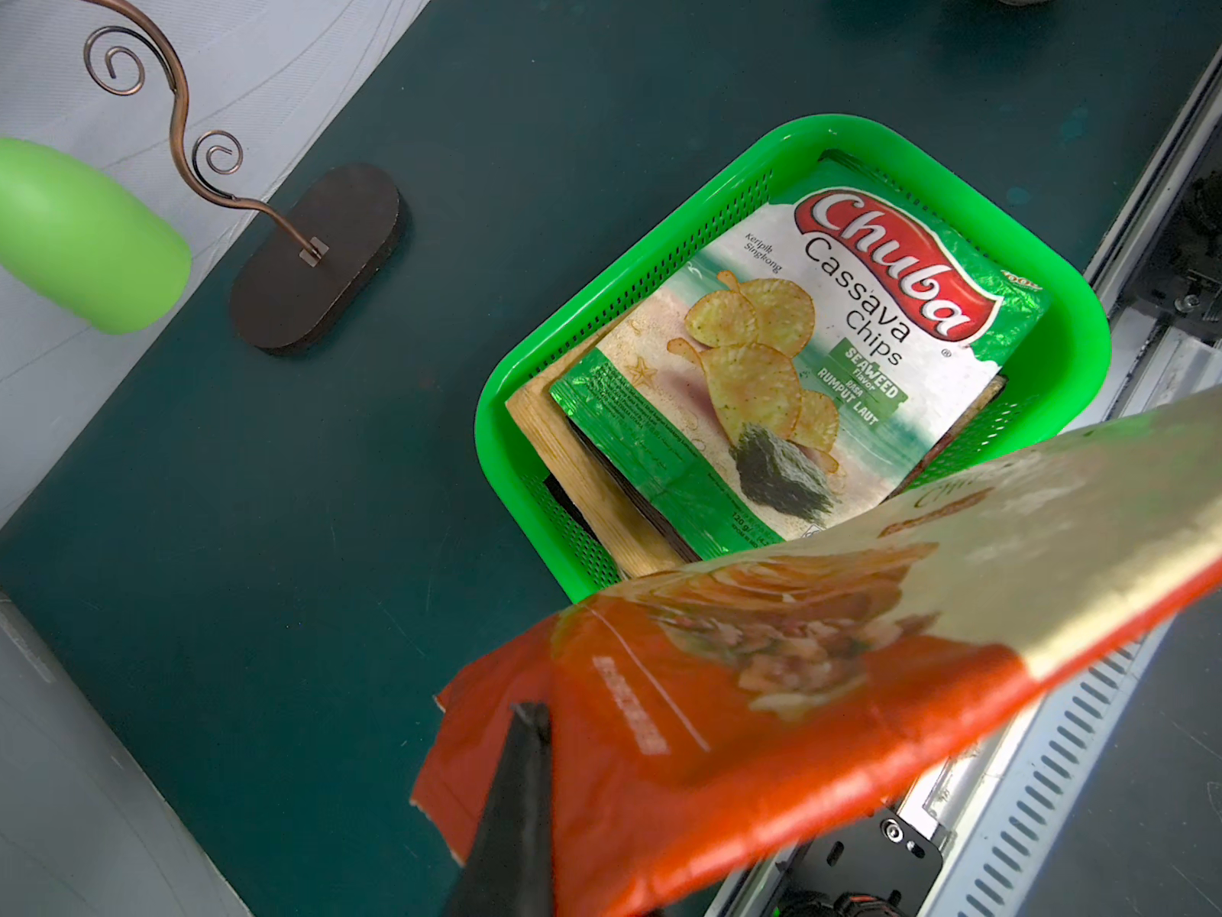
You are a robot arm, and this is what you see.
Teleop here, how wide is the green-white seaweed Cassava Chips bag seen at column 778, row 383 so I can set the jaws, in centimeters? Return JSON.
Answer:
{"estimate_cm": 18.3}
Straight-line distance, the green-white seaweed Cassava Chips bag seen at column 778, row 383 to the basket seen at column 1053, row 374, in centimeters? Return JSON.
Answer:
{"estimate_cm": 17.4}
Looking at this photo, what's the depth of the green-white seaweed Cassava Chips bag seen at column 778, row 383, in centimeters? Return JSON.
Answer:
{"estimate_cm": 32.1}
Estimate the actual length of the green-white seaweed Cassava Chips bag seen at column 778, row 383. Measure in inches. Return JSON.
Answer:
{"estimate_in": 10.7}
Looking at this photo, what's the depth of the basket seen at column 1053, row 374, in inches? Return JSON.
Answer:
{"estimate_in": 12.7}
